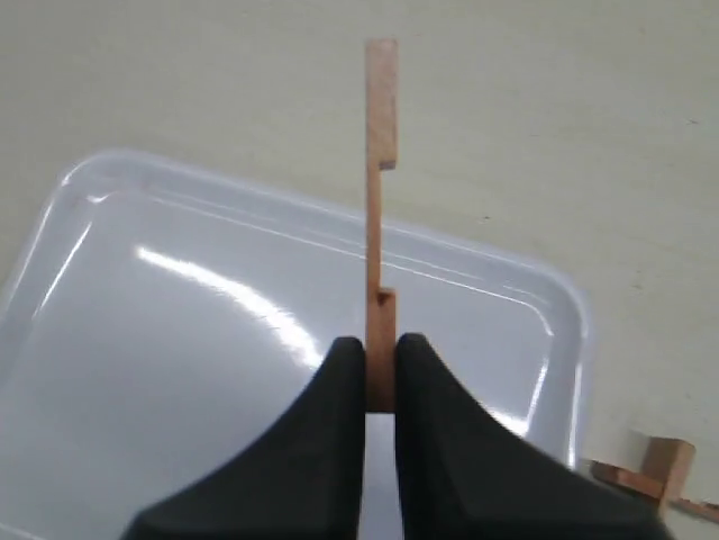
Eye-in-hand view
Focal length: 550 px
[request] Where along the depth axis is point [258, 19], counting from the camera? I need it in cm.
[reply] 30.9
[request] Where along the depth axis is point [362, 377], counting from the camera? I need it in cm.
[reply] 9.6
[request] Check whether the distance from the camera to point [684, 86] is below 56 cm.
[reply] Yes
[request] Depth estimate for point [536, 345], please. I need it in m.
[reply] 0.256
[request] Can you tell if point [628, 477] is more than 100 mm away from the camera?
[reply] Yes
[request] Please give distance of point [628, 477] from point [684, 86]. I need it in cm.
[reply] 20.4
